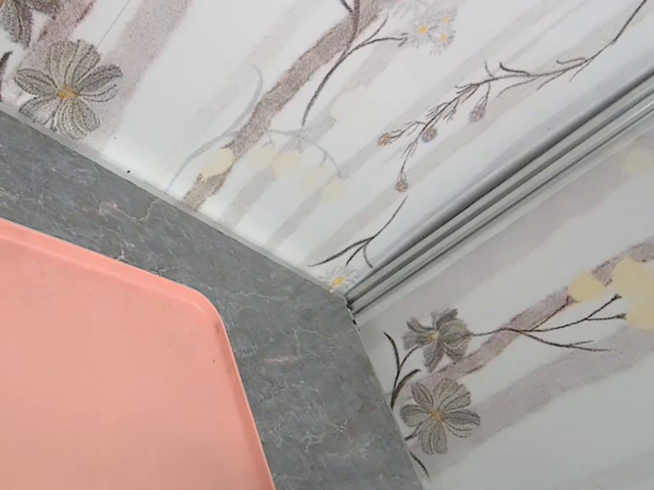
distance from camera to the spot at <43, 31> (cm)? 50.6
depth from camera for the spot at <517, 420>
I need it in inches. 33.1
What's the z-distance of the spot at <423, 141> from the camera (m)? 0.839
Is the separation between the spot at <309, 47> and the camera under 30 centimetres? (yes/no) No.
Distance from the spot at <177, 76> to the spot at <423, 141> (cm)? 36.5
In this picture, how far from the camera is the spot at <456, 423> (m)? 0.877
